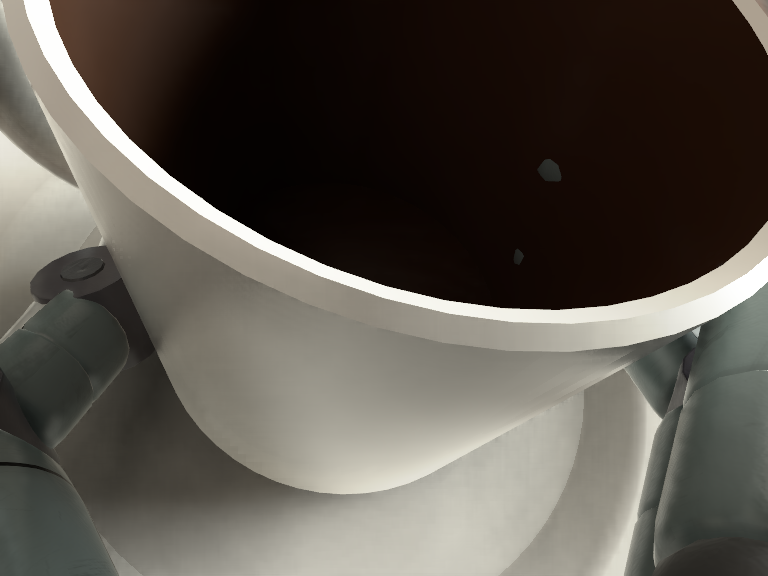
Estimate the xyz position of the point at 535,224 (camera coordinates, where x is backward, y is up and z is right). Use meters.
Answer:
(-0.122, 0.014, 0.034)

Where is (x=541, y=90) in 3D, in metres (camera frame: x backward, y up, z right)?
(-0.109, 0.039, 0.031)

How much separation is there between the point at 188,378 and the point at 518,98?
0.084m

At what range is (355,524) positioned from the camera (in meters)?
0.120

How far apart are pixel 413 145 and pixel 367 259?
0.101ft

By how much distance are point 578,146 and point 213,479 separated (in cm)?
10.2

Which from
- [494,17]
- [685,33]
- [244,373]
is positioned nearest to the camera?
[244,373]

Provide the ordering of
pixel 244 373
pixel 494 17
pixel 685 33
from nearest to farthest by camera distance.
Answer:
1. pixel 244 373
2. pixel 685 33
3. pixel 494 17

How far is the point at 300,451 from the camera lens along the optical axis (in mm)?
81

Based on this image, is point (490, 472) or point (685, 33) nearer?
point (685, 33)

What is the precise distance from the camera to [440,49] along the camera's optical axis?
0.114 meters

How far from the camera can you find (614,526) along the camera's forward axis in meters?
0.125

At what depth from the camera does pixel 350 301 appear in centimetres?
3.9

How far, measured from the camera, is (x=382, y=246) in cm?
14.4

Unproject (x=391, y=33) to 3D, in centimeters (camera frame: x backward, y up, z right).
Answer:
(-11.3, 5.2, 0.2)

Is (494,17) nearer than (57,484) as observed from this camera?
No

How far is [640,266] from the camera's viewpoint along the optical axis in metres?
0.083

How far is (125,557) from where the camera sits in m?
0.107

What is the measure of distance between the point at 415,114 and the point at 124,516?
0.351 feet

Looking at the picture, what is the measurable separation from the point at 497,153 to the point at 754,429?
8.7 centimetres

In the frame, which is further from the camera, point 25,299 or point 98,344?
point 25,299

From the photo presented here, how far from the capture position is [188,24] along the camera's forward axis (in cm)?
8.9

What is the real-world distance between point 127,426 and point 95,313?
3.6 cm
